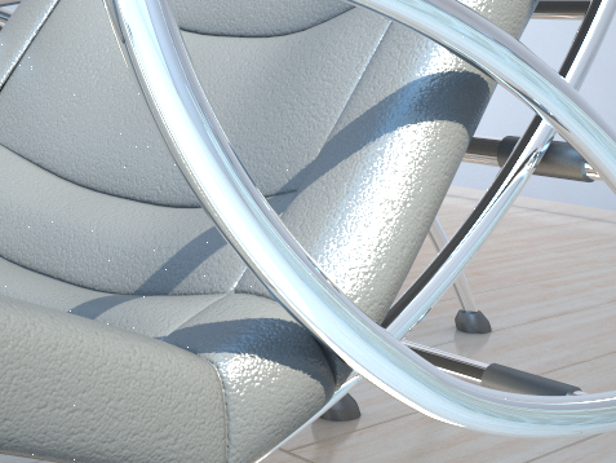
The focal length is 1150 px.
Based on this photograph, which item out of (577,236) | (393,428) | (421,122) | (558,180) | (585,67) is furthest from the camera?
(558,180)

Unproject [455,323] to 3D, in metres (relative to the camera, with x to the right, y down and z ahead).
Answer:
(0.31, 0.20, 2.45)

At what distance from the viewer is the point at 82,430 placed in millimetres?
638

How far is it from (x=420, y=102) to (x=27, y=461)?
1.02m

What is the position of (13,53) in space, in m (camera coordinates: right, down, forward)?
(-0.32, -0.19, 1.25)

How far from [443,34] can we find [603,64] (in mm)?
3286

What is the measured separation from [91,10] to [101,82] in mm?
111

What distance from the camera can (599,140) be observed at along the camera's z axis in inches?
34.2

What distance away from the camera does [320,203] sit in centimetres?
80

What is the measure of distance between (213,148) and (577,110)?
13.4 inches

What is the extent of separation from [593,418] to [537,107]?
0.86 ft

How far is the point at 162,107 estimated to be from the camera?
1.97ft

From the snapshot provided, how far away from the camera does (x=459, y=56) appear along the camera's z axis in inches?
30.3

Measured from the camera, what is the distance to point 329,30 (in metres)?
0.95

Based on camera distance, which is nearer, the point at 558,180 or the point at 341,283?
the point at 341,283

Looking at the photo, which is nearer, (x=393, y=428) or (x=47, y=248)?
(x=47, y=248)

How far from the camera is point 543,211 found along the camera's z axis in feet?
13.5

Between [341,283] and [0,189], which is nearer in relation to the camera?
[341,283]

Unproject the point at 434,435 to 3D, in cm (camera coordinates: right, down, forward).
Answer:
(19, 31, 177)

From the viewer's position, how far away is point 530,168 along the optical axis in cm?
92

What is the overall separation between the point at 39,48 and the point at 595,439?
1041mm

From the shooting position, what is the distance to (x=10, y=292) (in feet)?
3.19

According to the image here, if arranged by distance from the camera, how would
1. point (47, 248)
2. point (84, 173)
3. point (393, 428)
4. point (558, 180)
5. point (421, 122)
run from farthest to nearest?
1. point (558, 180)
2. point (393, 428)
3. point (84, 173)
4. point (47, 248)
5. point (421, 122)
